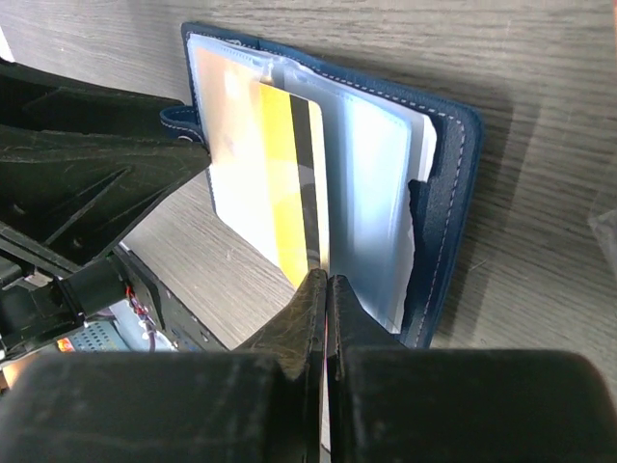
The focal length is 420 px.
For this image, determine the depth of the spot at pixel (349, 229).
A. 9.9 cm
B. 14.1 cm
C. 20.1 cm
B
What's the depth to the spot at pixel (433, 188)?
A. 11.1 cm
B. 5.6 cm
A
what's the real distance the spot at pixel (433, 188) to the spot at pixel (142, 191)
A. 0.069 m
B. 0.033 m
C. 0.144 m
C
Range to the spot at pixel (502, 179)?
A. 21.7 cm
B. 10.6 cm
B
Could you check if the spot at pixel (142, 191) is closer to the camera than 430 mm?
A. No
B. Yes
B
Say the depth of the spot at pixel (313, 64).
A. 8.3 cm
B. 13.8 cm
B
